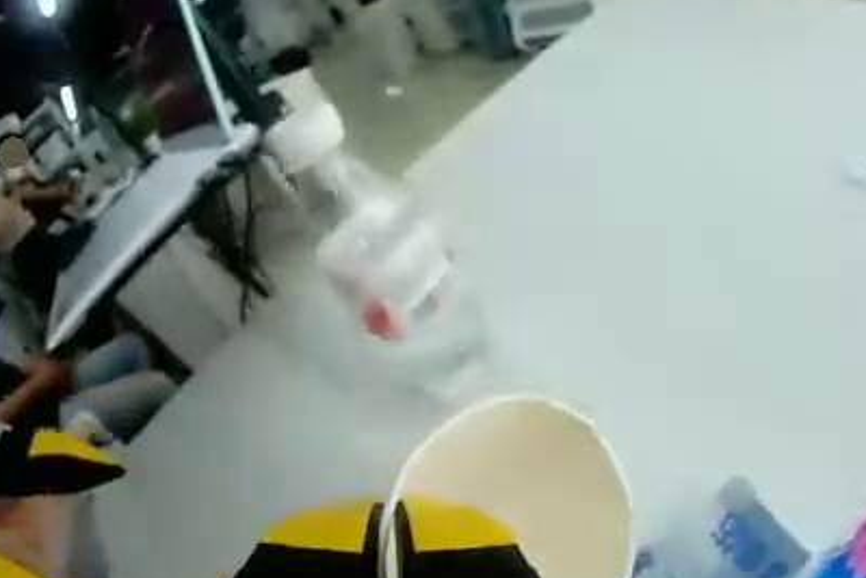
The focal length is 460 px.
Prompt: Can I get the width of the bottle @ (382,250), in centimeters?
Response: 5.4 centimeters

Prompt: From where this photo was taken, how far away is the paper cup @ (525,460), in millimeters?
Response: 116 millimeters

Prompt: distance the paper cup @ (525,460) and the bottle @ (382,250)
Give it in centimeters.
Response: 10.9 centimeters

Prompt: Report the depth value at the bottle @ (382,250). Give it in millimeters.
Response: 196 millimeters

